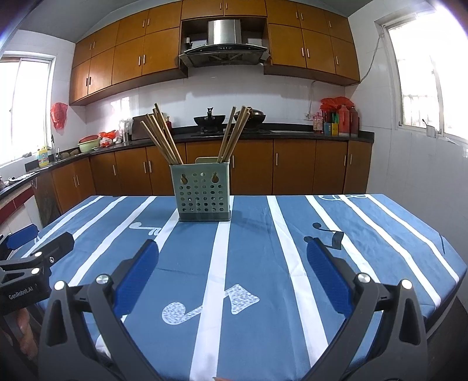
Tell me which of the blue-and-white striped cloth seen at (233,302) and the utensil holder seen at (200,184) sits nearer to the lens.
blue-and-white striped cloth
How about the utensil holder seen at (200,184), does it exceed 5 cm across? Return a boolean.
true
